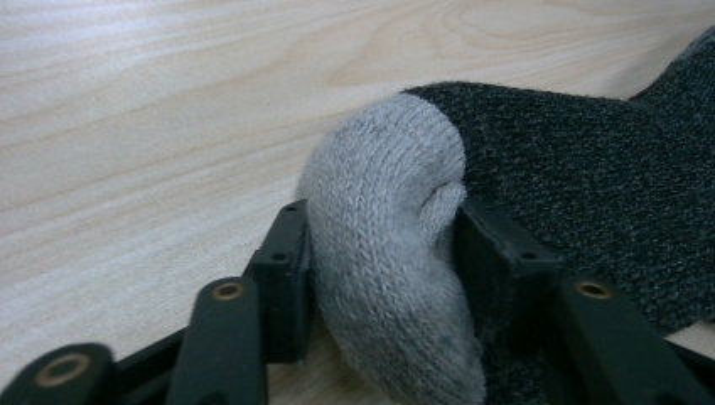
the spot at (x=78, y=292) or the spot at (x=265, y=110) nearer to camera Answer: the spot at (x=78, y=292)
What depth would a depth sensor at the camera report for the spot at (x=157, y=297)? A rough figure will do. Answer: 4 inches
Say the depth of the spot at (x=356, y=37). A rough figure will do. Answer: 6 inches
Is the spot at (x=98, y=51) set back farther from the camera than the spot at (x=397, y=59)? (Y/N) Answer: N
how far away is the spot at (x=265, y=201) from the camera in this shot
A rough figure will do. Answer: 5 inches
